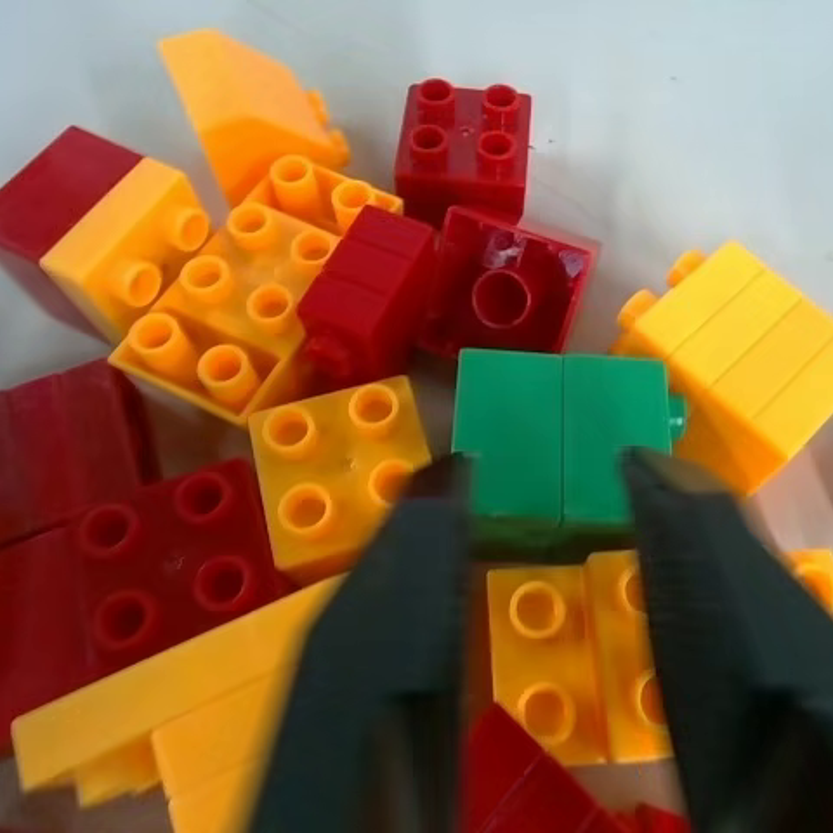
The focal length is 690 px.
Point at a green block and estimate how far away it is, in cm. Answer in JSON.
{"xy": [507, 391], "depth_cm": 11.7}
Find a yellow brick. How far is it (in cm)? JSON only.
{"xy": [337, 455], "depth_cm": 11.5}
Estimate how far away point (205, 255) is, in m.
0.13
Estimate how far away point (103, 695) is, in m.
0.09
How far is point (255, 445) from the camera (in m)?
0.12
